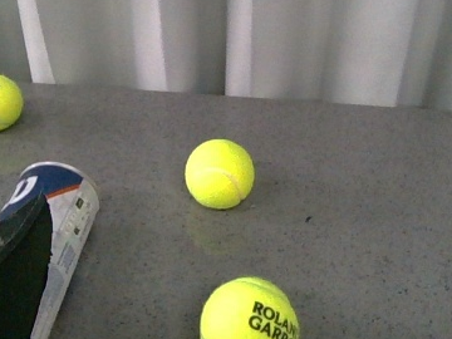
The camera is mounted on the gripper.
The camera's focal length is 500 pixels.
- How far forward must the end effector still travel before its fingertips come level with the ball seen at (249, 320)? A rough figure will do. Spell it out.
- One hundred twenty-four millimetres
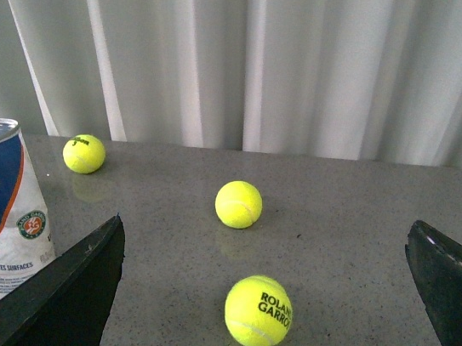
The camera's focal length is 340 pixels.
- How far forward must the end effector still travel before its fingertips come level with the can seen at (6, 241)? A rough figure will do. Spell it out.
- One hundred forty-two millimetres
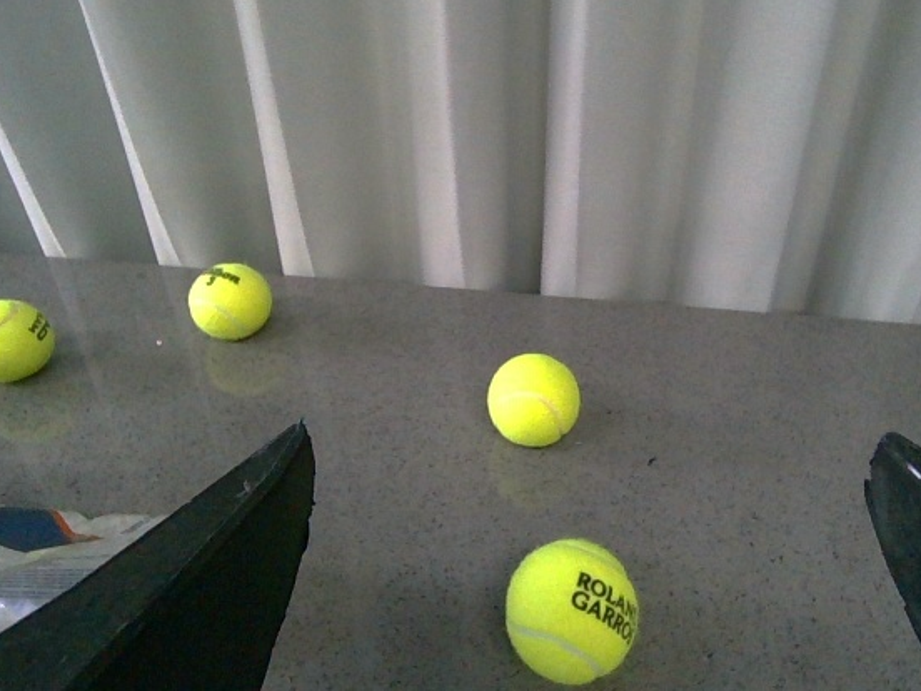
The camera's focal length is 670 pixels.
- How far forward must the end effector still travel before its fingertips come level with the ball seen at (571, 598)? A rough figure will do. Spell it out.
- One hundred twenty-one millimetres
